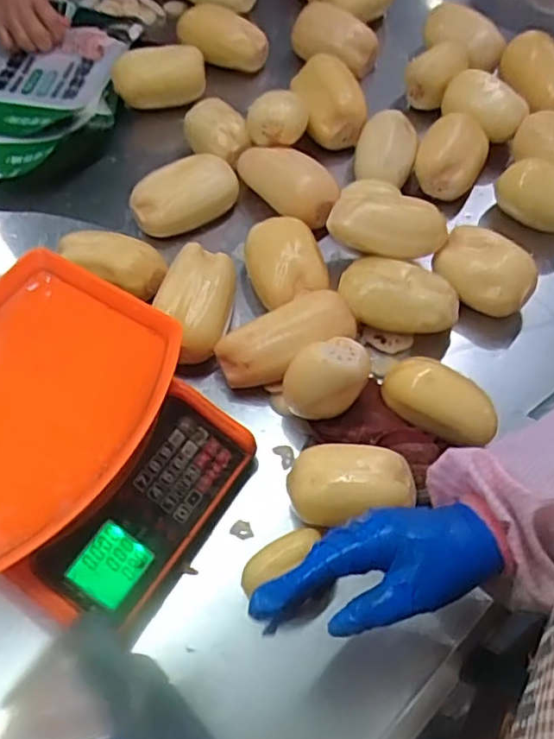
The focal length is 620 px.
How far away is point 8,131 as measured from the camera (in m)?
0.824

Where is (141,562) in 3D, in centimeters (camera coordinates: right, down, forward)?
(-11.8, 17.1, 53.3)

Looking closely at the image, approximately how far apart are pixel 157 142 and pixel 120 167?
9.7 centimetres

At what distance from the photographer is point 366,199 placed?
26.43 inches

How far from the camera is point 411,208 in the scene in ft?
2.215

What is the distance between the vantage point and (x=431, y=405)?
1.924ft

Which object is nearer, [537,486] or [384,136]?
[537,486]

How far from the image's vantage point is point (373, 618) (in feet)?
1.273

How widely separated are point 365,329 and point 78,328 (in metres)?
0.299

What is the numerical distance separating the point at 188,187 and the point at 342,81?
251 millimetres

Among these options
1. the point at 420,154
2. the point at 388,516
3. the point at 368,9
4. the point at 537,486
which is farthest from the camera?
the point at 368,9

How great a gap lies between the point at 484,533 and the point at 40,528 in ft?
1.075

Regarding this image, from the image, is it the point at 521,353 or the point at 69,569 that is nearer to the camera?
the point at 69,569

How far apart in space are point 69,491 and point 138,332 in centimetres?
15.7

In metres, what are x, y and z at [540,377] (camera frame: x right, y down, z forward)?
(0.287, 0.011, 0.668)

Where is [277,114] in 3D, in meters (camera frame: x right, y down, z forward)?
(0.001, -0.298, 0.743)

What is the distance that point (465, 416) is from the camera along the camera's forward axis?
0.584m

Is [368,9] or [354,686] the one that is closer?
[354,686]

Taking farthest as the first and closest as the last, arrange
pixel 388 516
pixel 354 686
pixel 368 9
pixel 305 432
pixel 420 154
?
pixel 368 9, pixel 420 154, pixel 305 432, pixel 354 686, pixel 388 516

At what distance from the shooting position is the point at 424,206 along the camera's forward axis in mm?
683

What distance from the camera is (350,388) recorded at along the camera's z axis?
0.580 meters

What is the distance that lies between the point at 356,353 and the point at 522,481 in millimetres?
227

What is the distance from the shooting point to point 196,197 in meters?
0.744
